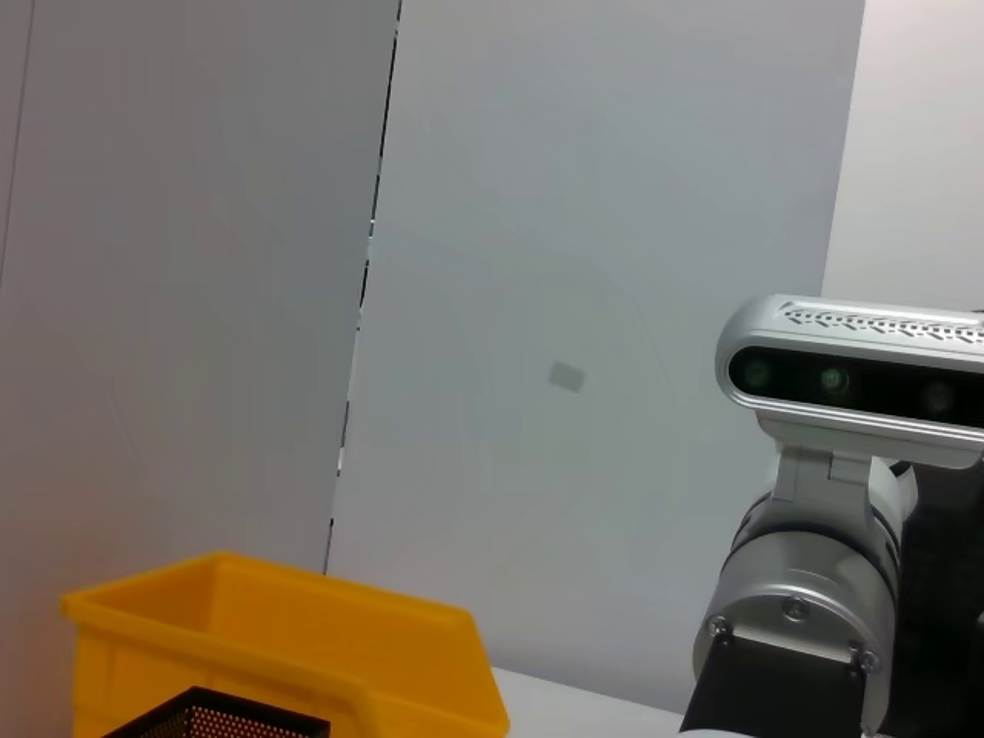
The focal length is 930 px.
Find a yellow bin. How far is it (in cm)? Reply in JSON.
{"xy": [385, 664], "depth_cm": 57.3}
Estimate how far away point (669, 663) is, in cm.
81.7
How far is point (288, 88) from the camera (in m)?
0.705
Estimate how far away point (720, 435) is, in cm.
80.1
